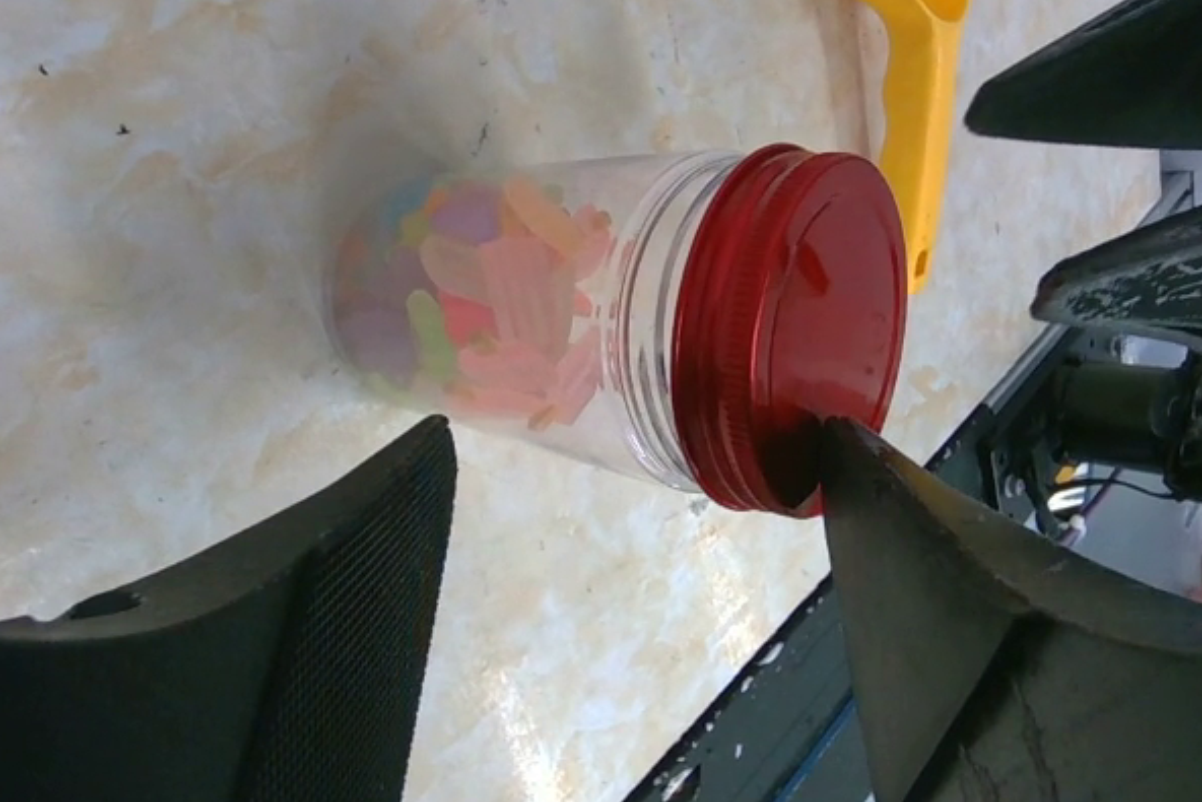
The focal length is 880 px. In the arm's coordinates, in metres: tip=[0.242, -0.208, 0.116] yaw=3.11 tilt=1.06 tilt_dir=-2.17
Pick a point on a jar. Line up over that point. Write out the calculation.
Jar: at (626, 307)
Spot straight below the gripper: (637, 441)
Error right in the image ≈ -0.002 m
Error up in the image ≈ 0.023 m
Image right, in the arm's axes = (cos(yaw), sin(yaw)) = (cos(3.11), sin(3.11)) = (-1.000, 0.032)
Image up, in the arm's axes = (-sin(yaw), cos(yaw)) = (-0.032, -1.000)
Move = error right * image right + error up * image up = -0.002 * (-1.000, 0.032) + 0.023 * (-0.032, -1.000) = (0.001, -0.023) m
Goal = tip + move = (0.242, -0.208) + (0.001, -0.023) = (0.243, -0.231) m
Distance to move = sqrt(0.001^2 + (-0.023)^2) = 0.023 m
Lined up before moving (within 0.02 m)? 0.023 >= 0.02, so no
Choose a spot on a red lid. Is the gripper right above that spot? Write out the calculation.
Red lid: at (786, 331)
Spot straight below the gripper: (637, 441)
Error right in the image ≈ 0.010 m
Error up in the image ≈ 0.019 m
Image right, in the arm's axes = (cos(yaw), sin(yaw)) = (cos(3.11), sin(3.11)) = (-1.000, 0.032)
Image up, in the arm's axes = (-sin(yaw), cos(yaw)) = (-0.032, -1.000)
Move = error right * image right + error up * image up = 0.010 * (-1.000, 0.032) + 0.019 * (-0.032, -1.000) = (-0.011, -0.019) m
Goal = tip + move = (0.242, -0.208) + (-0.011, -0.019) = (0.231, -0.227) m
Distance to move = sqrt((-0.011)^2 + (-0.019)^2) = 0.022 m
Lined up (within 0.02 m)? 0.022 >= 0.02, so no
